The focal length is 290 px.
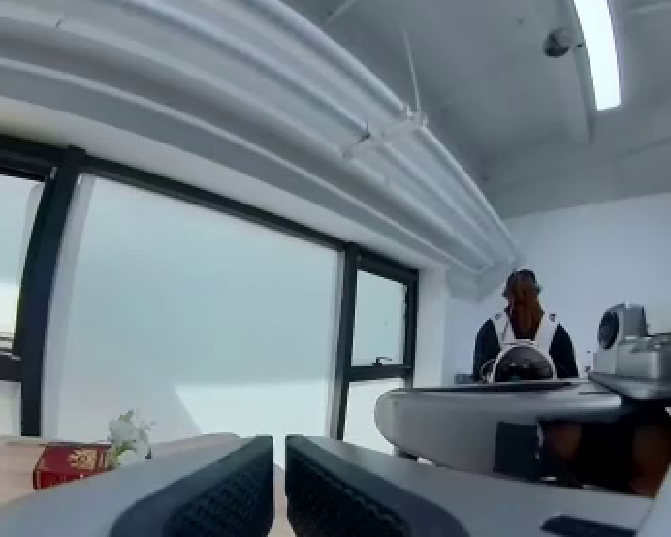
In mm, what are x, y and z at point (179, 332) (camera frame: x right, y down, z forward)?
(-707, 291, 1184)

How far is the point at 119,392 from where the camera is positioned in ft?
3.098

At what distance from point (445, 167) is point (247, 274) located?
115.5cm

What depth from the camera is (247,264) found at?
4.910ft

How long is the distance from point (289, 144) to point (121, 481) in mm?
1452

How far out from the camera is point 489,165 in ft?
11.190

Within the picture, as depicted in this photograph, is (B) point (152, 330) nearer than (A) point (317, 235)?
Yes

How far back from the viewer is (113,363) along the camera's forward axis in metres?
0.948

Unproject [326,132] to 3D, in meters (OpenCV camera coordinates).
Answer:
(-0.024, -0.587, 1.222)

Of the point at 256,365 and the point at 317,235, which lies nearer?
the point at 256,365

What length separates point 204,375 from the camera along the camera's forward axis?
4.085 ft

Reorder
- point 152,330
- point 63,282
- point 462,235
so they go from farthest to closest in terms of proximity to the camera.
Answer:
point 462,235 → point 152,330 → point 63,282

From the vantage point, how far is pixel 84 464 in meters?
0.403

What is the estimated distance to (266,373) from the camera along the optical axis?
150.3 cm

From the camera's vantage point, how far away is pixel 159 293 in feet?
3.743

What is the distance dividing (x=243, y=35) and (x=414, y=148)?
33.52 inches

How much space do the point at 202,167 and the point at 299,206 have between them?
0.524 m

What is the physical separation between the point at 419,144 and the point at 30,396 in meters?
1.878

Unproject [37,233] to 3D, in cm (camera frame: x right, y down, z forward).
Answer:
(-107.3, -15.7, 73.5)

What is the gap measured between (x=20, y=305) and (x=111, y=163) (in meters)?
0.688

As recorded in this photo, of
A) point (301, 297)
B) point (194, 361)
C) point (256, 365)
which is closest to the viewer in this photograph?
point (194, 361)

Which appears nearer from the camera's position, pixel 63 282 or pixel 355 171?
pixel 63 282

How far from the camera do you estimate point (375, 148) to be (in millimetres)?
1305
